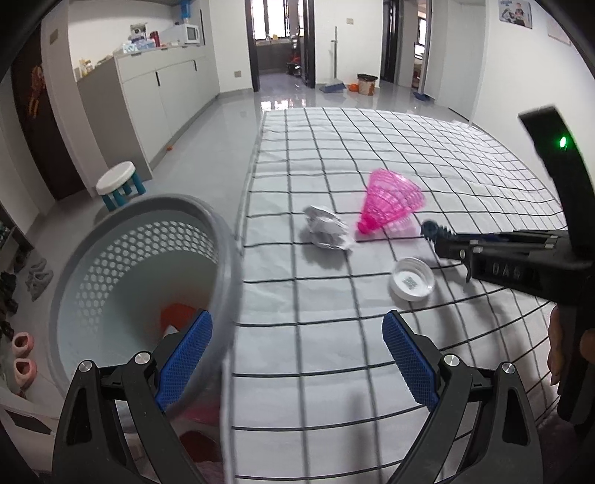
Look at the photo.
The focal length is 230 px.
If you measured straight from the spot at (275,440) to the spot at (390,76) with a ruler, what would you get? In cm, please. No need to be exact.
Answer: Approximately 523 cm.
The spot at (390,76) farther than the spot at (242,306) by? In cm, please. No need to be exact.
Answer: Approximately 318 cm.
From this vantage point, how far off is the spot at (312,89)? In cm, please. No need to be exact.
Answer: Approximately 251 cm.
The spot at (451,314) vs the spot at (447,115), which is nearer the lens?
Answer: The spot at (451,314).
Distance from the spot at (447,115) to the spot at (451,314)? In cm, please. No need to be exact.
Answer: Approximately 324 cm.
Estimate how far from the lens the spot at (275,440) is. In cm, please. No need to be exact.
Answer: Approximately 11 cm.
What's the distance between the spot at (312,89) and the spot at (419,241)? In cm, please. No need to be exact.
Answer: Approximately 313 cm.
